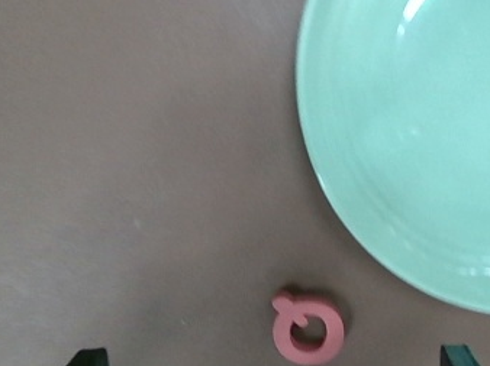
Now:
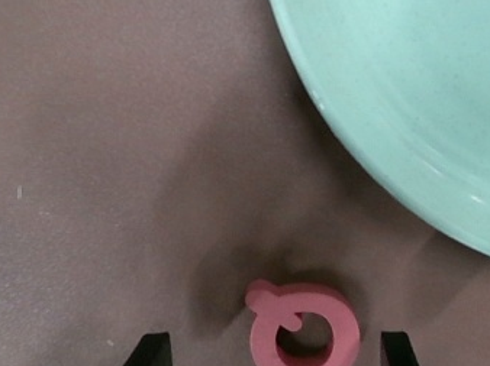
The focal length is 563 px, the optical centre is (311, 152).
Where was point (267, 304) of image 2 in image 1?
[286, 307]
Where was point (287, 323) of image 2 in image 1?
[298, 321]
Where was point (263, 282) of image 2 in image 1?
[284, 292]
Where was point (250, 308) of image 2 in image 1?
[274, 308]
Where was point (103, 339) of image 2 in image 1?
[179, 319]
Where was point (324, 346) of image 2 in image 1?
[320, 338]
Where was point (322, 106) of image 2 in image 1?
[328, 194]
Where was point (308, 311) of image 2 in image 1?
[312, 314]
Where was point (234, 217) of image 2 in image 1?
[269, 250]
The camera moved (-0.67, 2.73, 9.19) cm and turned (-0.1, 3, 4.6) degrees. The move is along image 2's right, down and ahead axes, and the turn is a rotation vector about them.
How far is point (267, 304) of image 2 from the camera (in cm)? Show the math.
Match in image 1: (286, 307)
Lens distortion: small
With the camera's turn undone = (286, 307) rotated by (0.1, -3, -4.6) degrees = (269, 309)
Parallax in y = 309 - 304 = 5 px, too small to triangulate
Depth ≈ 16.5 cm
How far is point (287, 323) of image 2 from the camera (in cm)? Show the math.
Match in image 1: (298, 321)
Lens distortion: small
With the camera's turn undone = (298, 321) rotated by (0.1, -3, -4.6) degrees = (282, 322)
Parallax in x = 282 - 287 = -5 px, too small to triangulate
Depth ≈ 16.6 cm
